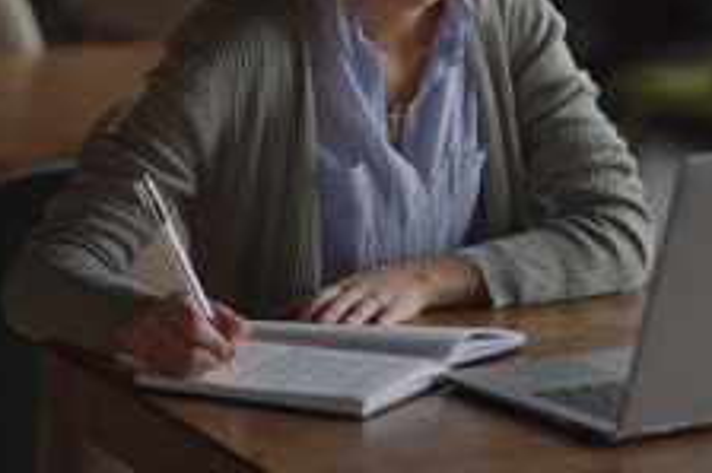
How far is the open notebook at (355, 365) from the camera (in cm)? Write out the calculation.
Endpoints: (137, 381), (525, 338)
Physical size ≈ 28.8 cm
Size in pixels = √((525 − 137)² + (381 − 338)²) = 390 px
Focal length ≈ 2700 px
Distance = focal length × physical size / size in pixels = 2700 × 28.8 / 390 = 199.4 cm
